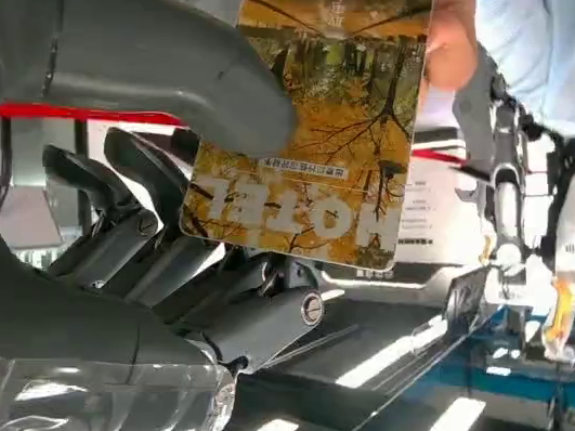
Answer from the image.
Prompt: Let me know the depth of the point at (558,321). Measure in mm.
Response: Roughly 1378 millimetres

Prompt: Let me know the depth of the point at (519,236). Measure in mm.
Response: Roughly 1491 millimetres

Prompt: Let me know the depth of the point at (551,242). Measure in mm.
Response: Roughly 1392 millimetres

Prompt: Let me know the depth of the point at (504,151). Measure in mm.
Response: Roughly 1534 millimetres

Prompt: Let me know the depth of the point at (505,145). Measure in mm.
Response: Roughly 1538 millimetres

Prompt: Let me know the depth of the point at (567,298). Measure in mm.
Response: Roughly 1387 millimetres

